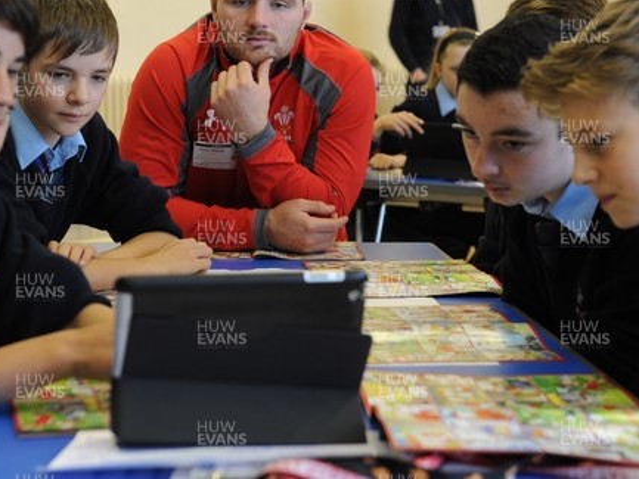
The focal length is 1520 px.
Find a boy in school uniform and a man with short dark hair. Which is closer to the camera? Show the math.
Boy in school uniform: pixel (548, 207), depth ~ 203.5 cm
Man with short dark hair: pixel (256, 114), depth ~ 267.7 cm
Comparison: 203.5 < 267.7
Closer: boy in school uniform
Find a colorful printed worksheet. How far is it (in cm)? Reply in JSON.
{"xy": [517, 417], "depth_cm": 162.4}
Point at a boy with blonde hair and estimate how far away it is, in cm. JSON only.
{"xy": [83, 148], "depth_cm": 242.3}
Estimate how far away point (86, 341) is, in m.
1.708
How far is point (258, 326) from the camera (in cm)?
158.5
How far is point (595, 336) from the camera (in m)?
1.932
